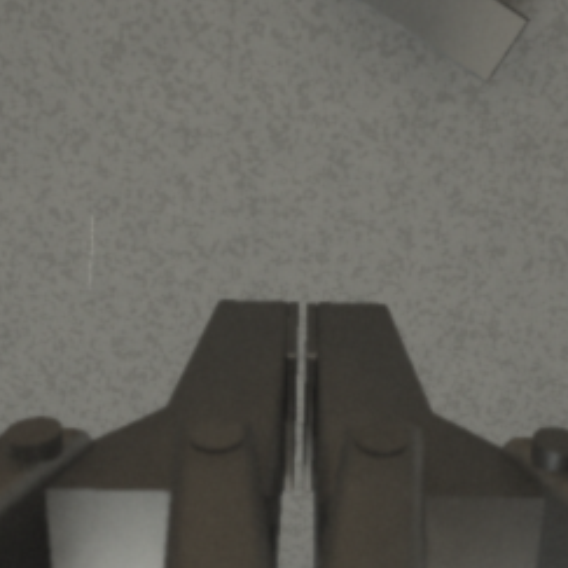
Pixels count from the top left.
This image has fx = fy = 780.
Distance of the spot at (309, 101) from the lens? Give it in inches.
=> around 10.5 in
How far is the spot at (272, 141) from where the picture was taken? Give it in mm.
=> around 273 mm
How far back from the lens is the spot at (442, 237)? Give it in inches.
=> around 11.0 in
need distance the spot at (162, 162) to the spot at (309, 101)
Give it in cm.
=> around 5.7 cm
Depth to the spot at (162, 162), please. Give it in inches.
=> around 11.0 in
